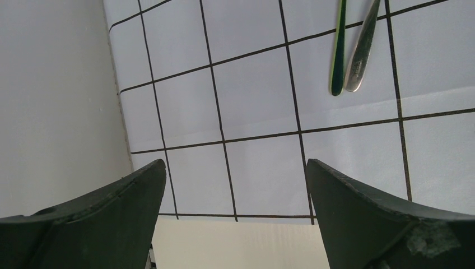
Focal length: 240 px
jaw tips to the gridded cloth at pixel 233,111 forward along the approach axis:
10.0 cm
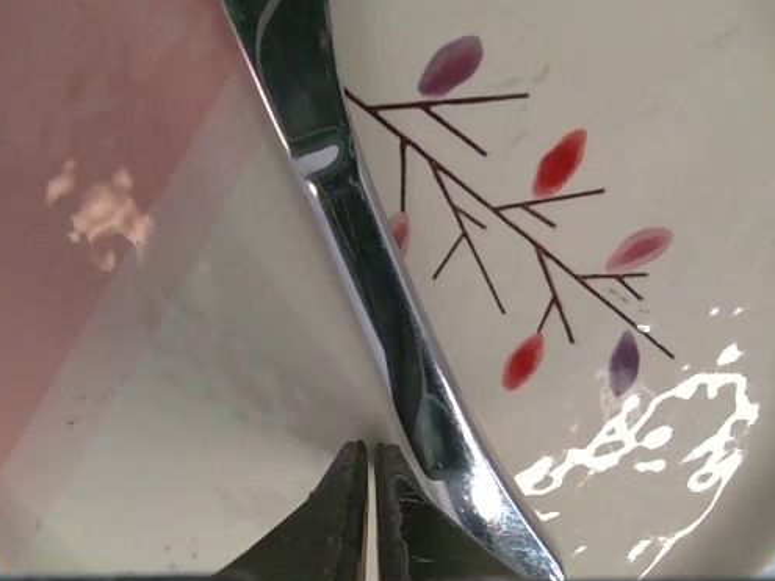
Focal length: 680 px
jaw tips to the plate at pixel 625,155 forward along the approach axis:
2.8 cm
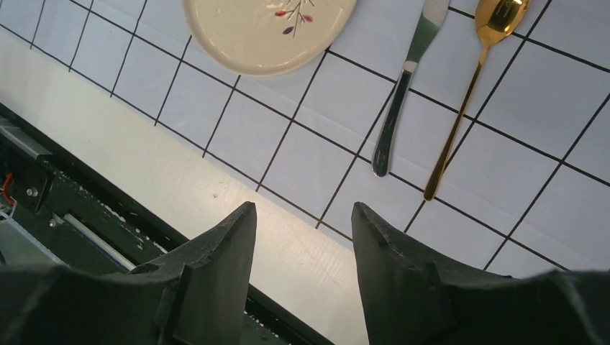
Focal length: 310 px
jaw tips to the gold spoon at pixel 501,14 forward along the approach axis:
18.8 cm
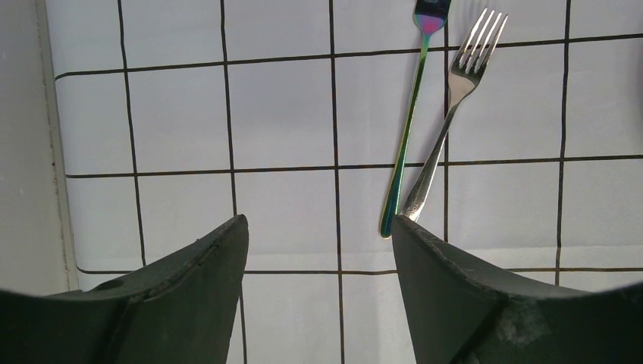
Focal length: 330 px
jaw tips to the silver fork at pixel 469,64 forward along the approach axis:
13.3 cm
